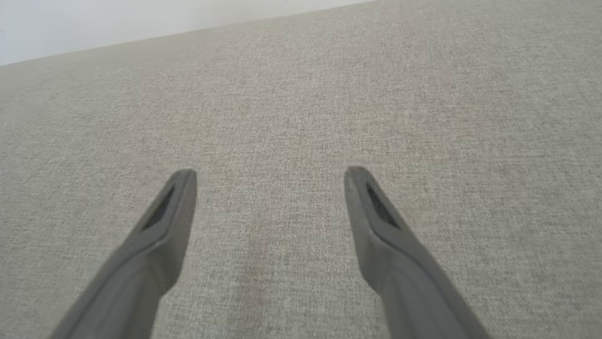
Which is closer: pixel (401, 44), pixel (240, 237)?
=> Pixel (240, 237) is the nearer one.
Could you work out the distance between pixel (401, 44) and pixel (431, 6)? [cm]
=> Roughly 7.1 cm in a straight line.
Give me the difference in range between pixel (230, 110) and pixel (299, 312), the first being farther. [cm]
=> by 9.6 cm
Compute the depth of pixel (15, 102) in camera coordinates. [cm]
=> Pixel (15, 102) sits about 31.9 cm away.
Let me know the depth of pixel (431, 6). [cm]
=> Pixel (431, 6) sits about 29.7 cm away.
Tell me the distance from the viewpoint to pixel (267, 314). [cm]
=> 13.6 cm from the camera.
